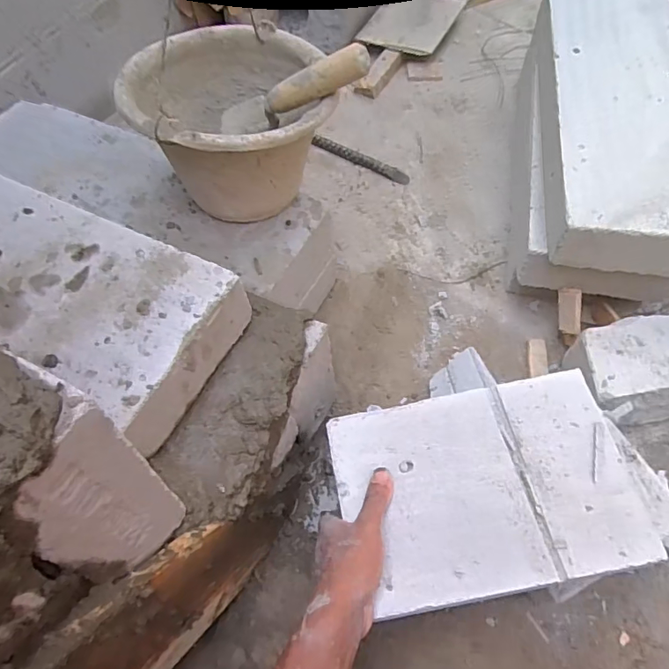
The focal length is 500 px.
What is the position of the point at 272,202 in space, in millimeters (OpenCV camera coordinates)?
(-83, -178, 675)

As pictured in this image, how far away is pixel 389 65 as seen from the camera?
1175 millimetres

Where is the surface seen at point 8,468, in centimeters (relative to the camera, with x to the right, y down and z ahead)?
(-15.2, 6.3, 23.5)

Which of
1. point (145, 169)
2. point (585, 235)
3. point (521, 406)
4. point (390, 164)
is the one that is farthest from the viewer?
point (390, 164)

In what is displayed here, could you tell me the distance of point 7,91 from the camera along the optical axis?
2.969 ft

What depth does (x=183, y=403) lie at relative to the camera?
0.49 meters

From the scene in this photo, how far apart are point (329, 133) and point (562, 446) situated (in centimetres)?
82.5

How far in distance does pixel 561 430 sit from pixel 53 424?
0.47m

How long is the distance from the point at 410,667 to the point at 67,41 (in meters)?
1.18

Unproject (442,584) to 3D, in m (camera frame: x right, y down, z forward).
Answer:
(0.098, 0.228, 0.458)

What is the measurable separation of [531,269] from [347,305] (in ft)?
0.95

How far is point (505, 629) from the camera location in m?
0.59

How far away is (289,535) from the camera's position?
65.3cm

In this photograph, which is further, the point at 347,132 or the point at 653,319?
the point at 347,132

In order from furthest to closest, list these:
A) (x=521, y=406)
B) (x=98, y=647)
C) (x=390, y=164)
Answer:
(x=390, y=164)
(x=521, y=406)
(x=98, y=647)

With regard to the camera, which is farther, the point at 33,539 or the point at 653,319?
the point at 653,319

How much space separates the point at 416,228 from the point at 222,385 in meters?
0.55

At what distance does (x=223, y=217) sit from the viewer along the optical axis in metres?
0.68

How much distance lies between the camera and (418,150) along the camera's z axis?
1.06 metres

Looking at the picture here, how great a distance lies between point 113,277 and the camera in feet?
1.66

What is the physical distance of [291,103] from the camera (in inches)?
23.64

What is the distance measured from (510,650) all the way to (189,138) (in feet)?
2.22

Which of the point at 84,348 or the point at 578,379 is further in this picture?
the point at 578,379
